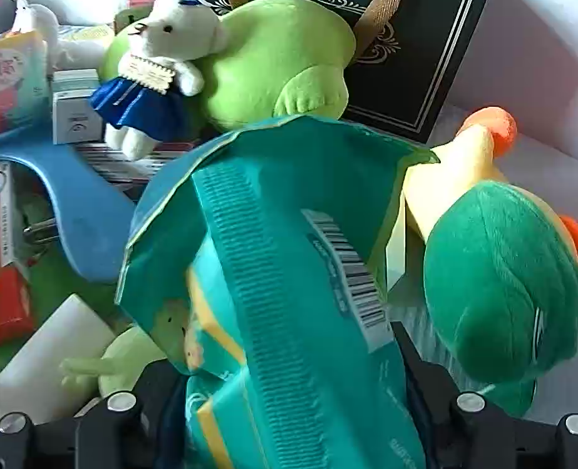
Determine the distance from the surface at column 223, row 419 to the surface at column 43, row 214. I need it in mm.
224 millimetres
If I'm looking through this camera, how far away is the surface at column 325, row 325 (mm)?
73 millimetres
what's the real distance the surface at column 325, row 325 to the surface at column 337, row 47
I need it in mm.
219 millimetres
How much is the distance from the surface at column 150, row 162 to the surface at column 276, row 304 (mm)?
201 millimetres
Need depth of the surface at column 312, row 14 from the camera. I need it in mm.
228 millimetres
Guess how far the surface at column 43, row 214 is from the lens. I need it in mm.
225 millimetres
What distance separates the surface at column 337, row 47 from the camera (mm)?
236 millimetres
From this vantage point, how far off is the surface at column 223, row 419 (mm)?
71 millimetres
